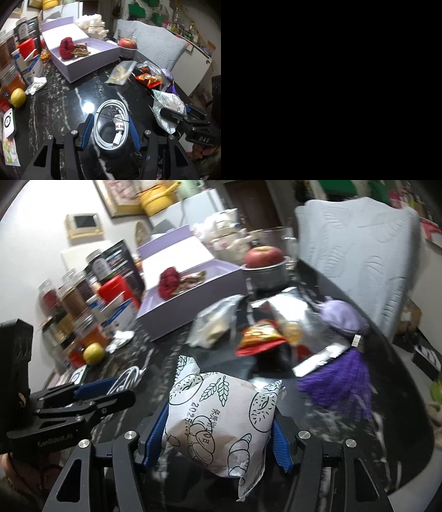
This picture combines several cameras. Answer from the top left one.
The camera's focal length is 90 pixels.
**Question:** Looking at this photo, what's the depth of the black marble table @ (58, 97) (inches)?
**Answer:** 7.4 inches

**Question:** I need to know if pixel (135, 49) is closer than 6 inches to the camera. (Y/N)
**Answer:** N

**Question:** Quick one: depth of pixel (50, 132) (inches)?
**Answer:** 5.1 inches

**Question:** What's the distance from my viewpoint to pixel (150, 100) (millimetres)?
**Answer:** 205 millimetres

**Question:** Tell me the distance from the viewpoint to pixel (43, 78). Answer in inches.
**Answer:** 8.2 inches

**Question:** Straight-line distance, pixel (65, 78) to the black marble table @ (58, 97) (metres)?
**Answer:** 0.074 metres

